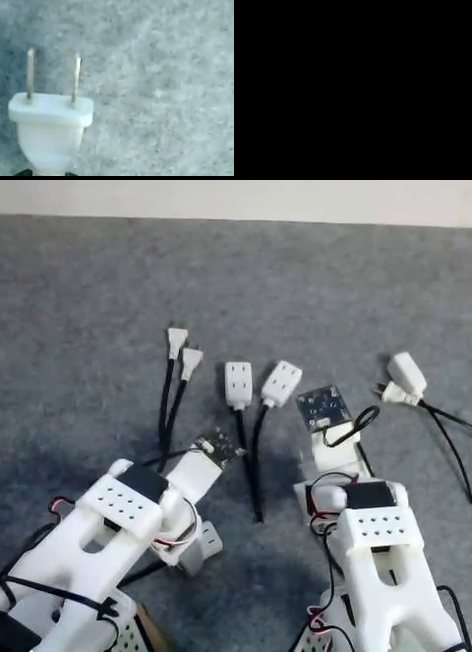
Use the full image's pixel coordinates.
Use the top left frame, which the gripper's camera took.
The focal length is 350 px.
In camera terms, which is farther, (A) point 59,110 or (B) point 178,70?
(B) point 178,70

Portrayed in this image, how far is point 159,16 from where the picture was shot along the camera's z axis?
0.152 metres

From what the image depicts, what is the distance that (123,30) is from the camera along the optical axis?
14.9 centimetres

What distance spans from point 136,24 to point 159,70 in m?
0.021

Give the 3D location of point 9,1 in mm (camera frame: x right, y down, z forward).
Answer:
(-43, -35, 139)

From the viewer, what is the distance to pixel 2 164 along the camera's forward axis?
0.138 metres

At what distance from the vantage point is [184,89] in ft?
0.504

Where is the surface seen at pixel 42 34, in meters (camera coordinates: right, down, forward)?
(-0.030, -0.022, 0.142)

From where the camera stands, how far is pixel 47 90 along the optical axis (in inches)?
5.59

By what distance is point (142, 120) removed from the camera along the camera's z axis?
150mm

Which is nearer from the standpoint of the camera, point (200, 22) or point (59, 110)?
point (59, 110)

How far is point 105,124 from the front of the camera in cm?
14.7

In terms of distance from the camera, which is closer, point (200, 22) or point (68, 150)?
point (68, 150)

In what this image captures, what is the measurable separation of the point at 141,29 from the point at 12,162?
0.076 meters

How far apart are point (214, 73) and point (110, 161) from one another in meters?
0.058

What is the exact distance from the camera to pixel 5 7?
0.457ft

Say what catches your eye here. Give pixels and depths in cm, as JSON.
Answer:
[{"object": "plug", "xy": [49, 127], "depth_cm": 10.9}]
